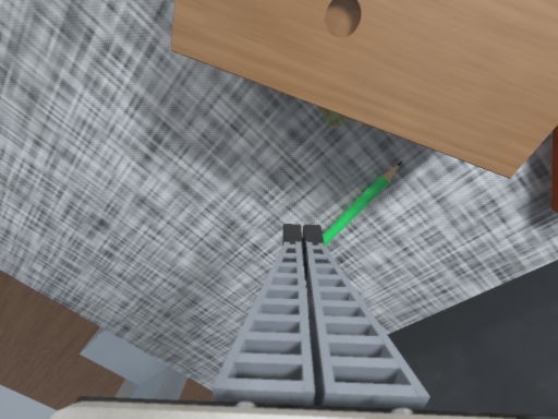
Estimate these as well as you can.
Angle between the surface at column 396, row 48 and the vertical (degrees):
90°
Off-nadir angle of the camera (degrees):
31°
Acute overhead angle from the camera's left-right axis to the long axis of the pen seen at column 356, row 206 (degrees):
57°
